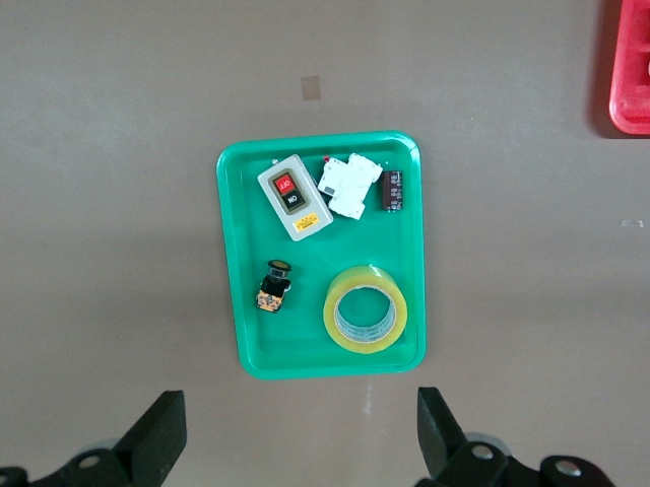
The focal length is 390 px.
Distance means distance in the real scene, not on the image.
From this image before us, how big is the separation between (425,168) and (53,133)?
1.659 feet

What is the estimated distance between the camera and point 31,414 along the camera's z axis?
0.616 meters

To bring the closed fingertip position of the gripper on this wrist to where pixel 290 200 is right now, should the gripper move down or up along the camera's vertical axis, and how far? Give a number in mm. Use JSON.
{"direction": "up", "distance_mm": 121}

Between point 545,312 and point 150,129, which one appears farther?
point 545,312

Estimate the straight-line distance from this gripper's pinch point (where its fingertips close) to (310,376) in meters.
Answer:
0.415

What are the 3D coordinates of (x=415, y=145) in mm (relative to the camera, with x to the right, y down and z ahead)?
(111, -130, 500)

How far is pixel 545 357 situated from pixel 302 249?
1.293ft

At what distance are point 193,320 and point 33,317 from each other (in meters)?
0.243

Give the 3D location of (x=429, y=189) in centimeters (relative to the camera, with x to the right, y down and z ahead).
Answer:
(13.7, -8.0, 53.4)

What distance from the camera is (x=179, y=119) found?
1.713 ft

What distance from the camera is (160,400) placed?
0.462 ft

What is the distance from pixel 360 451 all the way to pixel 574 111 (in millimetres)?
580

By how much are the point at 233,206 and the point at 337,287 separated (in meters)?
0.174

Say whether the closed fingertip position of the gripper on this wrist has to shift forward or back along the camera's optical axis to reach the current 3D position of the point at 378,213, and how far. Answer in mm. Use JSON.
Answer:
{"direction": "forward", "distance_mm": 375}

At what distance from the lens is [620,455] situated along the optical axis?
1.991 ft

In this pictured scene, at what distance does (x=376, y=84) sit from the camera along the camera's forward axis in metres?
0.509

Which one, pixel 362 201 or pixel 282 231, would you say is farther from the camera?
pixel 282 231

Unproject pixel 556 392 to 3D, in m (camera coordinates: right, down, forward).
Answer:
(0.344, 0.218, 0.589)

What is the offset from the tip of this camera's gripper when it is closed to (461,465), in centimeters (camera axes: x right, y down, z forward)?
(4.4, -0.7, -6.5)

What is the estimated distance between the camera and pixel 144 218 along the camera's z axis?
55.0 cm

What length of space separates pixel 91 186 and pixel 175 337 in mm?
245

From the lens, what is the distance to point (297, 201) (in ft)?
1.605

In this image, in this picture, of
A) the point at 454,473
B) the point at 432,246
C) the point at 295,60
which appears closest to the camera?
the point at 454,473

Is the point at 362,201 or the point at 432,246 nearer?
the point at 362,201

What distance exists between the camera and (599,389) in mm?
586

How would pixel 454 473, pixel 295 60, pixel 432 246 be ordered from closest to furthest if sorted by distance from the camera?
pixel 454 473
pixel 295 60
pixel 432 246

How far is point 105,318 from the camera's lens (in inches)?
22.86
